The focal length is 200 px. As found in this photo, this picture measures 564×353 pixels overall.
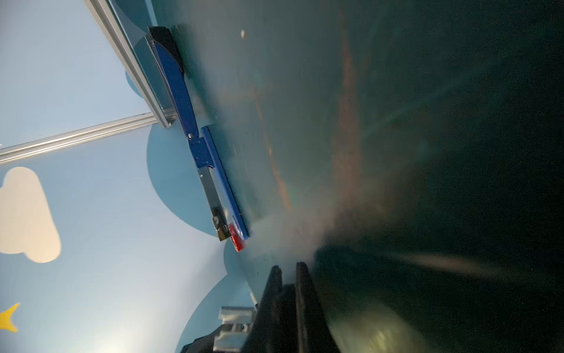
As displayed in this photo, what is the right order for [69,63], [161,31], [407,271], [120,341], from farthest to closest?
[120,341]
[69,63]
[161,31]
[407,271]

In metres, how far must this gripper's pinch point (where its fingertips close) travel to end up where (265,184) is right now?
0.046

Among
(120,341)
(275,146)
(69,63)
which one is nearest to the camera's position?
(275,146)

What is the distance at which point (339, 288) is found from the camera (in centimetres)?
7.5

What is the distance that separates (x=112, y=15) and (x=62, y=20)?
0.172 m

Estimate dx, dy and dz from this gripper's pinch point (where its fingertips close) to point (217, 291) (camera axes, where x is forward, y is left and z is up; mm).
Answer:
(721, 275, -449)

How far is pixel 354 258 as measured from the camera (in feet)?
0.192

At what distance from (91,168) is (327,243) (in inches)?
39.02

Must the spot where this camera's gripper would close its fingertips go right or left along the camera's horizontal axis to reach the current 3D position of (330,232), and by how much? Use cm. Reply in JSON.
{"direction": "right", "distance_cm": 1.7}

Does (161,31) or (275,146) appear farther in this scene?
(161,31)

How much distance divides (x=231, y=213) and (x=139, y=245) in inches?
28.55

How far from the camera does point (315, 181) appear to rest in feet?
0.211

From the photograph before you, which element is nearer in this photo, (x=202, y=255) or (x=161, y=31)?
(x=161, y=31)

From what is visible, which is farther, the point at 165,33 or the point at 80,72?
the point at 80,72

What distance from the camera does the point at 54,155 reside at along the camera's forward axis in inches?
27.79

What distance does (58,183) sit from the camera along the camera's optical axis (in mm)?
698

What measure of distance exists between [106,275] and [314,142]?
98.8 centimetres

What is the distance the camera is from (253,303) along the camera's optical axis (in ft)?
2.803

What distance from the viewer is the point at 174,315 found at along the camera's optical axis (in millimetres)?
752

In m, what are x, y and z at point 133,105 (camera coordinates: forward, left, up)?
(0.722, 0.552, 0.191)

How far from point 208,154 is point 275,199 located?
0.176 metres

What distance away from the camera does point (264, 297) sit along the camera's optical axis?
2.82 inches

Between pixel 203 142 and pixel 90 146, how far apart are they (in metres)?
0.797

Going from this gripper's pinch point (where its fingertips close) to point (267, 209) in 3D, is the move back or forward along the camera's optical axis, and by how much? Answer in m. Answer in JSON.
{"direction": "forward", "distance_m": 0.038}

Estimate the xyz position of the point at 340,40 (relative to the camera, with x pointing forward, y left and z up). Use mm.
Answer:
(38, -11, 22)

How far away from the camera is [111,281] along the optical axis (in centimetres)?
70.5

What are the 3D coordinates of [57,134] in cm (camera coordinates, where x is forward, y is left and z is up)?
(69.1, 79.3, 8.7)
